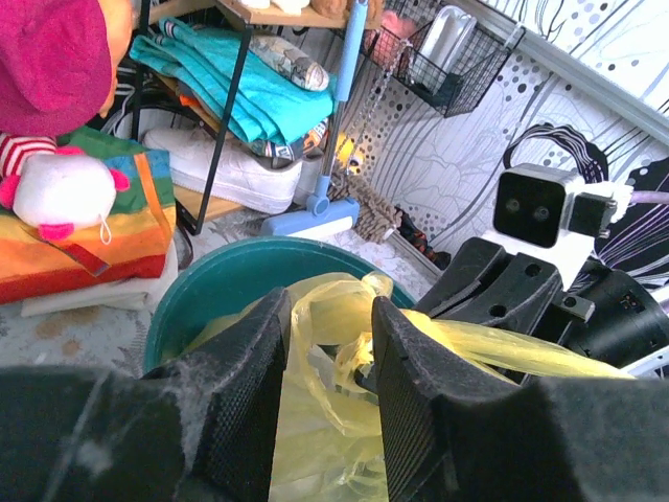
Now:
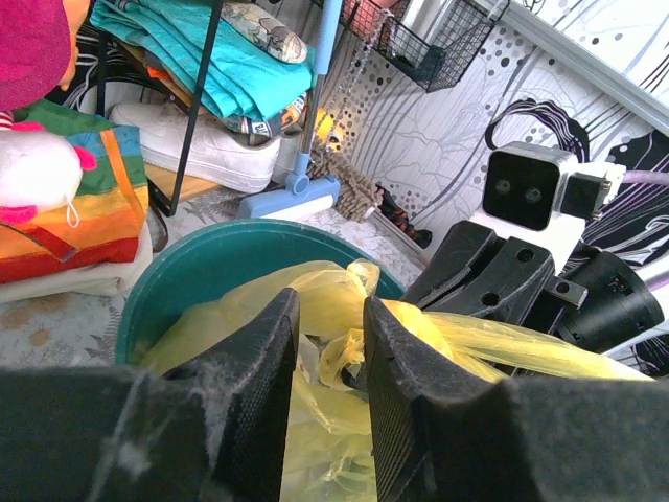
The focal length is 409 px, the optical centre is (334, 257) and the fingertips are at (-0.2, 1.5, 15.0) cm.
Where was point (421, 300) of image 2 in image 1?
[431, 310]
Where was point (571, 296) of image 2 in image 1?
[578, 310]
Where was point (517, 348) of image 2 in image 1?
[520, 354]
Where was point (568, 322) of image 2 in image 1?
[580, 339]
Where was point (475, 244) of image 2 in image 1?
[484, 259]
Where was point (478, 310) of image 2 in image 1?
[486, 320]
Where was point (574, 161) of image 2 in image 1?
[580, 182]
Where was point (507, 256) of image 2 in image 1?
[515, 271]
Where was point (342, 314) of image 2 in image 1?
[356, 321]
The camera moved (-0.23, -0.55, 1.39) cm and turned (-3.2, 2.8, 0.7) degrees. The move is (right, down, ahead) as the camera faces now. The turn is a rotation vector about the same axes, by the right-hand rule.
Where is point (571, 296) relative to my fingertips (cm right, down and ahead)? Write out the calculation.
Same point in image 1: (578, 310)
Lens distortion: small
Without the rotation = (578, 310) rotated by (3.2, -2.8, -0.7) degrees = (551, 283)
Disparity in x = 551 − 571 = -20 px
Pixels from centre = 551 − 334 = 217 px
Depth = (focal length × move right − pixels from centre × move ahead) ÷ disparity = (409 × (-0.23) − 217 × 1.39) ÷ (-20) = (-94.07 − 301.63) ÷ (-20) = -395.7 ÷ (-20) = 19.8 cm
Right of the camera = (x − centre x) × depth ÷ focal length = (571 − 334) × 19.8 ÷ 409 = 11.5 cm
Down from the camera = (y − centre y) × depth ÷ focal length = (296 − 257) × 19.8 ÷ 409 = 1.9 cm
From the fingertips = (right, down, depth) − fingertips = (11.5, 1.9, 19.8) − (-0.2, 1.5, 15.0) = (11.7, 0.4, 4.8) cm
Is that point where the fingertips would close? no
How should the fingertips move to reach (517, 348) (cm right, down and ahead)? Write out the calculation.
Same point in image 1: (520, 354)
Lens distortion: small
Without the rotation = (520, 354) rotated by (3.2, -2.8, -0.7) degrees = (495, 326)
Disparity in x = 495 − 517 = -22 px
Pixels from centre = 495 − 334 = 161 px
Depth = (focal length × move right − pixels from centre × move ahead) ÷ disparity = (409 × (-0.23) − 161 × 1.39) ÷ (-22) = (-94.07 − 223.79) ÷ (-22) = -317.86 ÷ (-22) = 14.4 cm
Right of the camera = (x − centre x) × depth ÷ focal length = (517 − 334) × 14.4 ÷ 409 = 6.4 cm
Down from the camera = (y − centre y) × depth ÷ focal length = (348 − 257) × 14.4 ÷ 409 = 3.2 cm
From the fingertips = (right, down, depth) − fingertips = (6.4, 3.2, 14.4) − (-0.2, 1.5, 15.0) = (6.6, 1.7, -0.6) cm
Is that point where the fingertips would close? no
